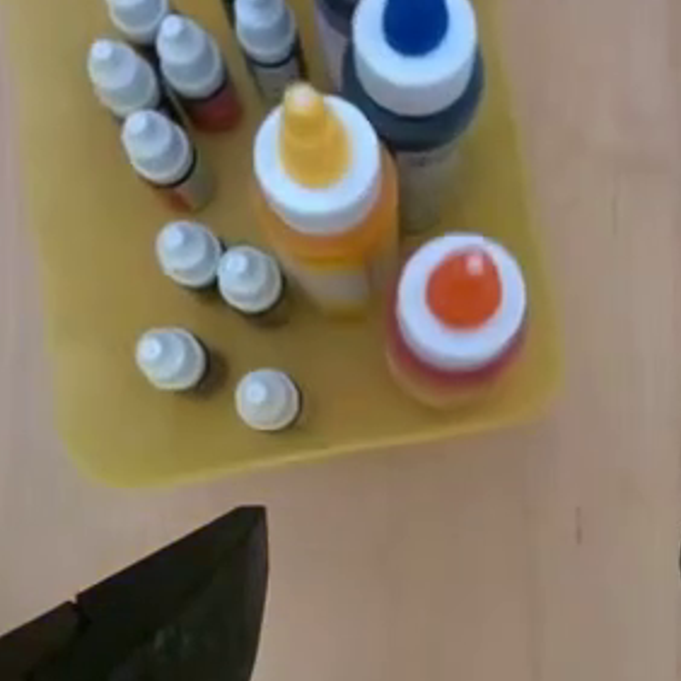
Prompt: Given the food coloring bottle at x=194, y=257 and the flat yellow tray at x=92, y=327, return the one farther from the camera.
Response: flat yellow tray

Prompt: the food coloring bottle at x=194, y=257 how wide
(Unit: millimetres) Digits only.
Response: 17

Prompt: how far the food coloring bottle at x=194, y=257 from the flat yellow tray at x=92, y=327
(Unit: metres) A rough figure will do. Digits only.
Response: 0.06

